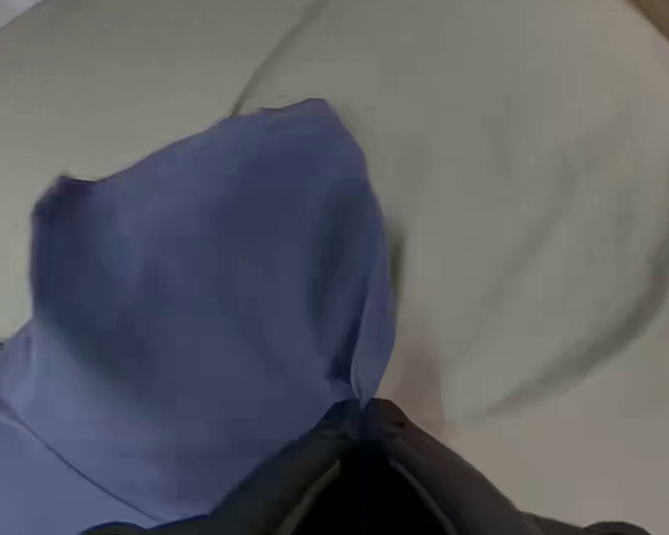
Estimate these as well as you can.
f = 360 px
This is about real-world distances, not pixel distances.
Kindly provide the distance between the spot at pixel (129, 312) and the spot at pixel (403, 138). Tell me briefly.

About 140 millimetres apart.

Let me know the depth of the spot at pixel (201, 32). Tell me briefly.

It's 228 millimetres away.

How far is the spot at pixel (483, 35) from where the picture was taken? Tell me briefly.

It's about 194 millimetres away.

